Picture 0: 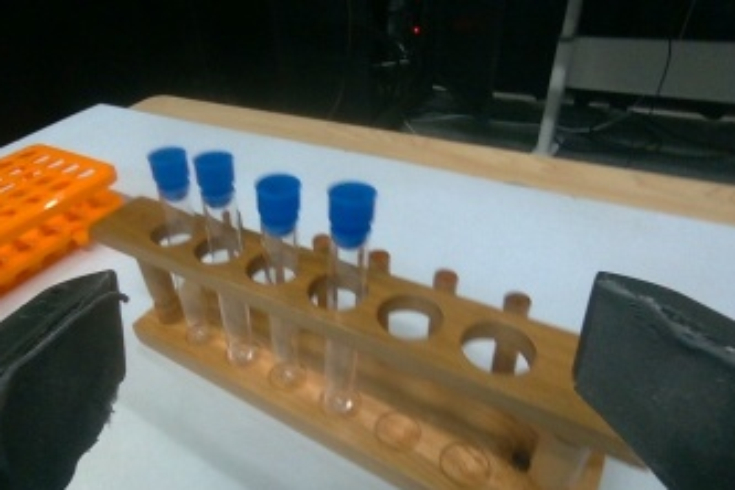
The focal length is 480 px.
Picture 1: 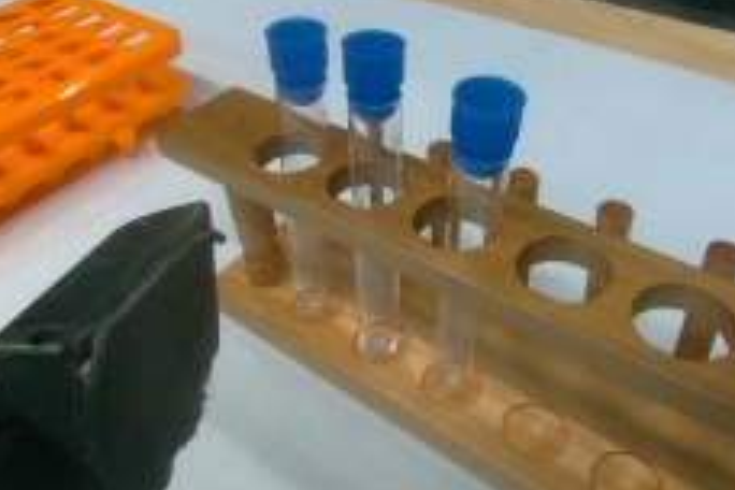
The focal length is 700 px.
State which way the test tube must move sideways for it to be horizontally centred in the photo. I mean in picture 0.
right
